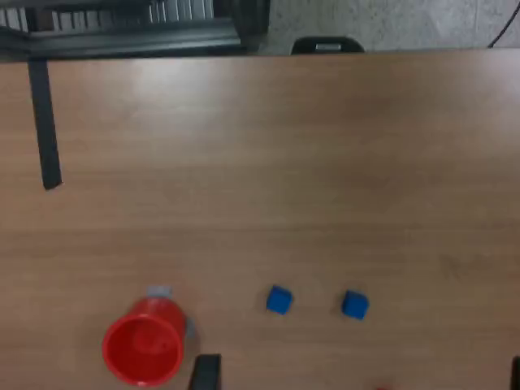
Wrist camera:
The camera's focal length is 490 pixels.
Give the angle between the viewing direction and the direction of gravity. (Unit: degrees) 11
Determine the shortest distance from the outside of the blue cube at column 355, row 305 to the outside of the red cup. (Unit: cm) 19.8
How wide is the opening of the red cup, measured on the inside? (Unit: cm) 8.6
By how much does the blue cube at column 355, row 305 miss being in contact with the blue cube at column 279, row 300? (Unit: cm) 6.7
